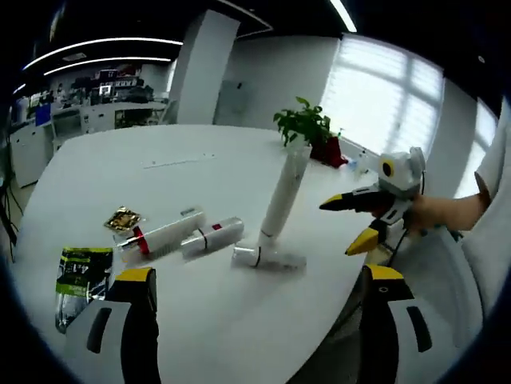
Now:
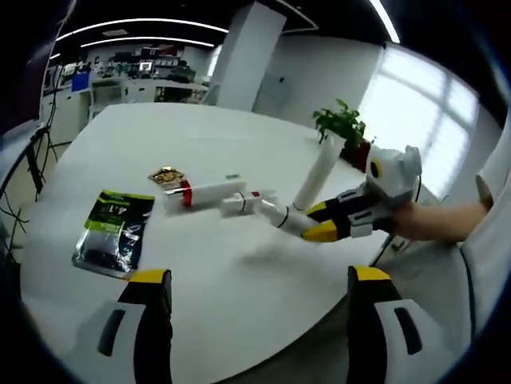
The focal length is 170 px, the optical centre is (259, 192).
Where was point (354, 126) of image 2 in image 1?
[318, 122]
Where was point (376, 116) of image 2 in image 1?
[340, 109]
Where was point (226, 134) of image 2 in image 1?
[183, 156]
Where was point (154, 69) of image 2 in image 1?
[114, 91]
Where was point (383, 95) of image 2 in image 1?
[344, 86]
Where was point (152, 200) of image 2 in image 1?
[110, 252]
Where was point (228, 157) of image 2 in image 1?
[186, 183]
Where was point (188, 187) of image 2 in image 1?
[141, 235]
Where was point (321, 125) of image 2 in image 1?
[284, 126]
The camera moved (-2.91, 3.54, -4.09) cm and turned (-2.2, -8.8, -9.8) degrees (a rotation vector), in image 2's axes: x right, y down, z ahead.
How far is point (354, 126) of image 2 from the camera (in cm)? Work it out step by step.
Same point in image 1: (318, 122)
Lens distortion: too large to triangulate
Depth by eye ≈ 89.2 cm
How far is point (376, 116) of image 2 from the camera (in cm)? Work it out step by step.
Same point in image 1: (340, 109)
Lens distortion: too large to triangulate
Depth by eye ≈ 184.2 cm
